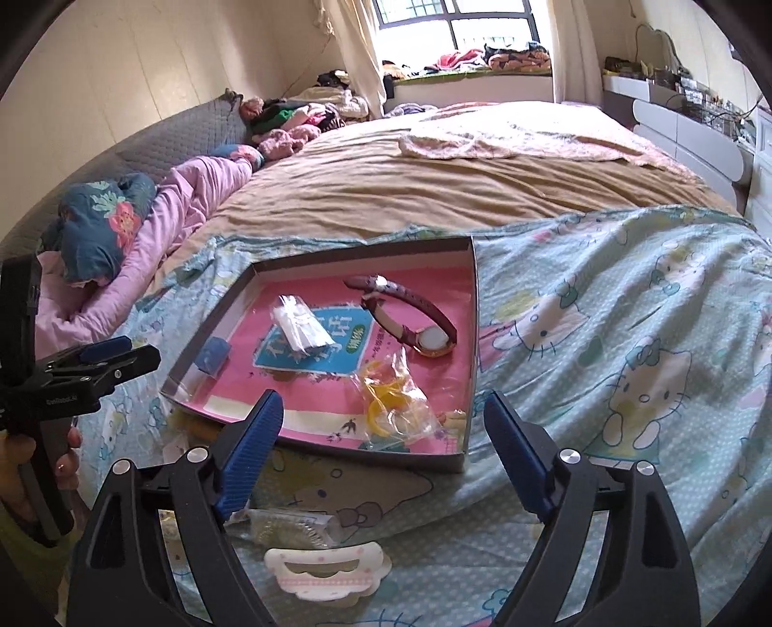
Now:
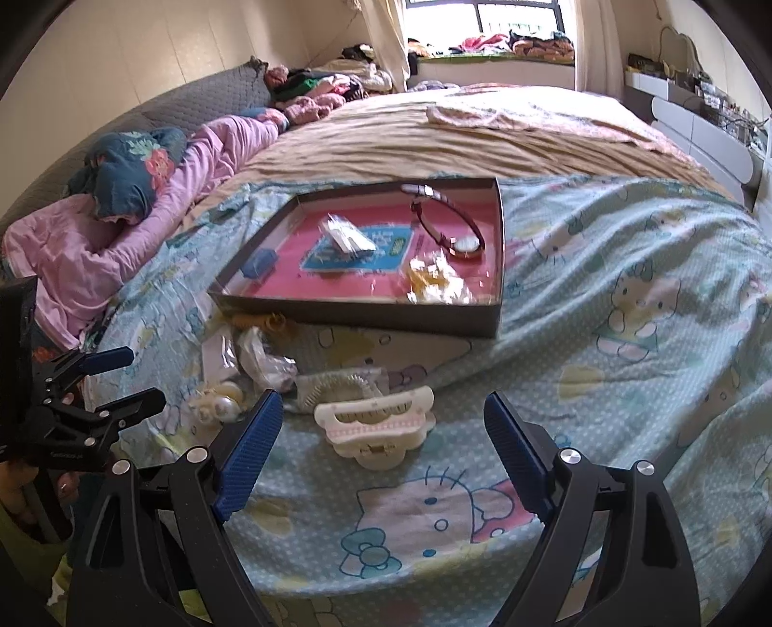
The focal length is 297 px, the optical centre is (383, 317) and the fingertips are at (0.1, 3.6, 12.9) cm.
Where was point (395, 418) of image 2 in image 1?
[343, 575]
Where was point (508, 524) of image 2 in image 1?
out of view
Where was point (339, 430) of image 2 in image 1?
[289, 580]
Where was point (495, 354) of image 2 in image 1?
[459, 500]
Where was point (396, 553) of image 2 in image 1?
out of view
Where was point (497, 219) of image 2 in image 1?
[472, 298]
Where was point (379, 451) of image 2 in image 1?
[330, 601]
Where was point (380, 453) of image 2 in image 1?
[332, 602]
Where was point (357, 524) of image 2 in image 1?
out of view
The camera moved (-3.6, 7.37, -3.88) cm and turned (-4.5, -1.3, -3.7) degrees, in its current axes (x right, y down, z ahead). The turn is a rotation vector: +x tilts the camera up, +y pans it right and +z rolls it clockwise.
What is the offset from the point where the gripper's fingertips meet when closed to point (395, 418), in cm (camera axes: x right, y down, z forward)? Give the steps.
In image 1: (343, 575)
Lens distortion: too large to triangulate
Estimated depth ≈ 16.9 cm
Right of the camera ≈ 0.7 cm
Down from the camera ≈ 6.0 cm
Offset = (right, down, depth) - fingertips = (0.7, 6.0, 16.9) - (0.1, 3.6, 12.9) = (0.6, 2.4, 4.0) cm
Between the fingers? no
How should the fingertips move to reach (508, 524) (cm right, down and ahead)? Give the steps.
In image 1: out of view, so can't triangulate
Estimated depth ≈ 12.2 cm
Right of the camera ≈ 6.9 cm
Down from the camera ≈ 11.3 cm
Offset = (right, down, depth) - fingertips = (6.9, 11.3, 12.2) - (0.1, 3.6, 12.9) = (6.8, 7.7, -0.7) cm
Between the fingers? no
